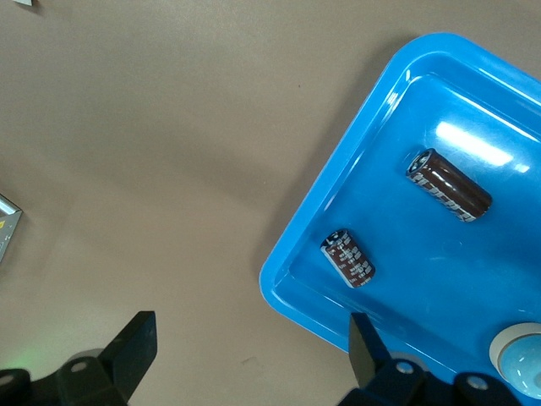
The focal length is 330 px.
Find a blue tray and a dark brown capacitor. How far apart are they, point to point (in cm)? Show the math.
Blue tray: at (453, 282), depth ≈ 30.2 cm
Dark brown capacitor: at (431, 171), depth ≈ 24.9 cm
Offset across the image ≈ 10.8 cm
Depth offset = 30.2 − 24.9 = 5.3 cm
Total distance = √(offset across the image² + depth offset²) = √(10.8² + 5.3²) = 12.0 cm
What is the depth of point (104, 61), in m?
0.300
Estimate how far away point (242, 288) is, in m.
0.346
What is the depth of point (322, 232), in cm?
30.9
